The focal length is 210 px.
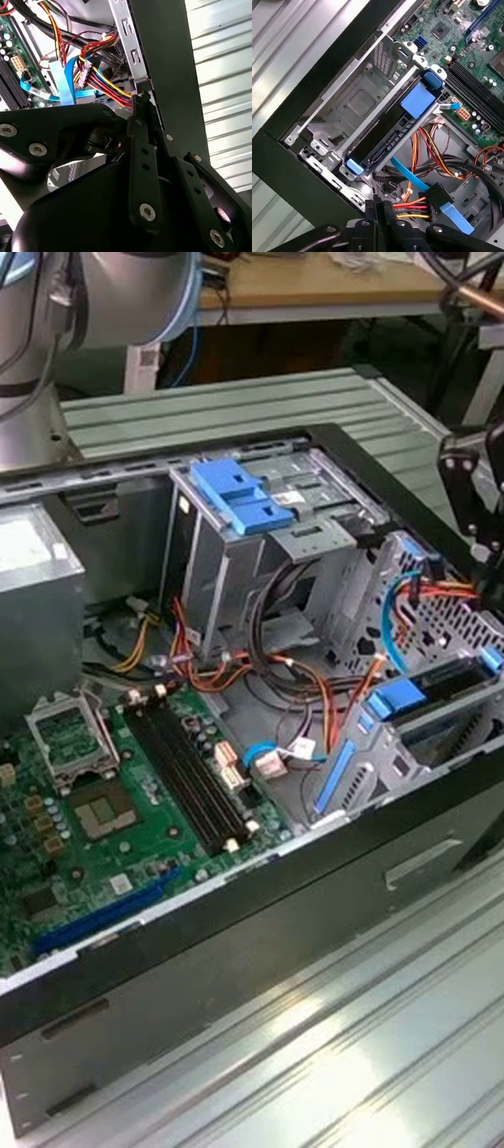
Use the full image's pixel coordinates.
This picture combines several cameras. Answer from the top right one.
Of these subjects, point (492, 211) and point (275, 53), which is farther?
point (275, 53)

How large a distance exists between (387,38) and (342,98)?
6.57 inches

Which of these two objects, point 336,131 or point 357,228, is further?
point 336,131

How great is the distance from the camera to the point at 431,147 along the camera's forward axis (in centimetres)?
28.0

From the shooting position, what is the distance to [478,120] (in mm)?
331

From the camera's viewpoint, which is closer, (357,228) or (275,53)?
(357,228)

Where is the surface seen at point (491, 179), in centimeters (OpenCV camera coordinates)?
(14.4, 6.9, 26.9)

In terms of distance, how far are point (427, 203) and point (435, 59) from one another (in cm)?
23.0

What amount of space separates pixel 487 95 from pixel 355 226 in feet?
0.99

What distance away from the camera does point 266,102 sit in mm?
344

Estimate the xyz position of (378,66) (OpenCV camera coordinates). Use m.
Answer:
(0.001, -0.089, 0.318)

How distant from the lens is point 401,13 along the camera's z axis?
0.18 metres

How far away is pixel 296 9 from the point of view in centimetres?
33.9

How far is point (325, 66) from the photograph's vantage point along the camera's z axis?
17.0cm

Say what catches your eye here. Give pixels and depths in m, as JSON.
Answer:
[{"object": "dark grey rectangular disk", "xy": [381, 144], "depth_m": 0.194}]

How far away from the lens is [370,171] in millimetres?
202

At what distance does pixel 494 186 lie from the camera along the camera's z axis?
25.9 cm

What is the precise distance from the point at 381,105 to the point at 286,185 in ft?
0.36
